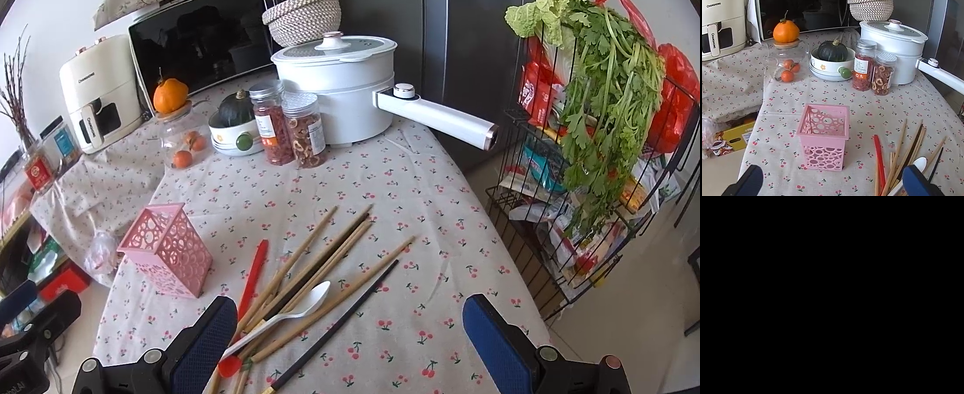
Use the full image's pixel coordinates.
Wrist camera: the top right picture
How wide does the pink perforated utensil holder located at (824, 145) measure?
73 mm
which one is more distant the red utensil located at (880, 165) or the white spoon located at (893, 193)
The red utensil
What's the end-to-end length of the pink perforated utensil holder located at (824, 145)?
119 mm
